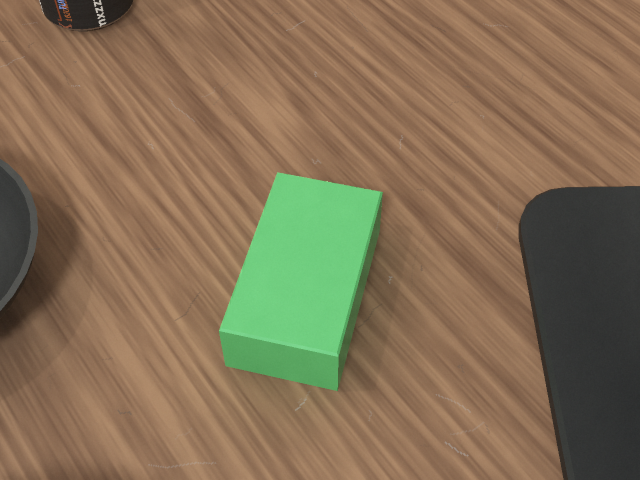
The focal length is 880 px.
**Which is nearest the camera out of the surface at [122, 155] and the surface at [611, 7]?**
The surface at [122, 155].

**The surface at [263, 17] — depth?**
51 centimetres.

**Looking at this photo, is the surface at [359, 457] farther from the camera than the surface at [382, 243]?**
No.

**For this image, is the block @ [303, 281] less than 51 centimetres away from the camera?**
Yes.

